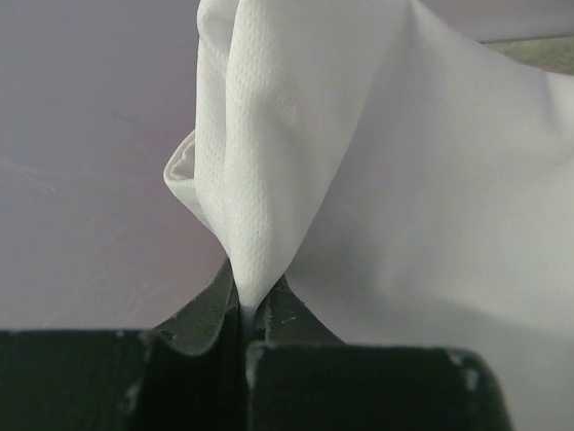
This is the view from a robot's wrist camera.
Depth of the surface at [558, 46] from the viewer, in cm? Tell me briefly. Measured from the camera, the surface at [558, 46] is 18.8 cm away.
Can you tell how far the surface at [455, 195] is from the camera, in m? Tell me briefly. The distance between the lens and the surface at [455, 195] is 0.192 m.
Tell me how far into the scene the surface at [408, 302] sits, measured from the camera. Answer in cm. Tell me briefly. The surface at [408, 302] appears at a camera distance of 19.0 cm.
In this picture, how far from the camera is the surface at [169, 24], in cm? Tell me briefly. Looking through the camera, the surface at [169, 24] is about 23.0 cm away.
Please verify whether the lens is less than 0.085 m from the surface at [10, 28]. No.
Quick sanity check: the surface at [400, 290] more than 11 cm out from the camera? Yes.
